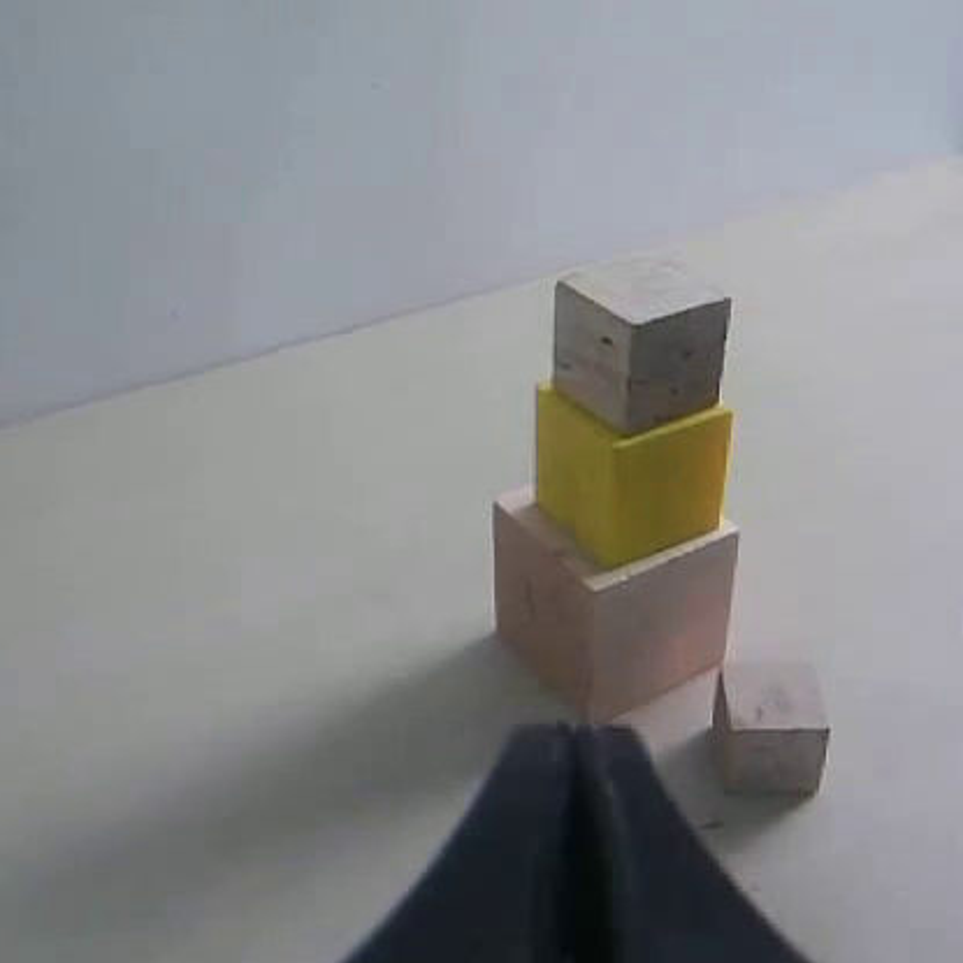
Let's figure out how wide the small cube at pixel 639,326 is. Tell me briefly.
67 millimeters
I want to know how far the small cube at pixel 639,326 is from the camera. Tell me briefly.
Maybe 418 millimeters.
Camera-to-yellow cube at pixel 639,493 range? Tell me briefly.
It's about 460 millimeters away.
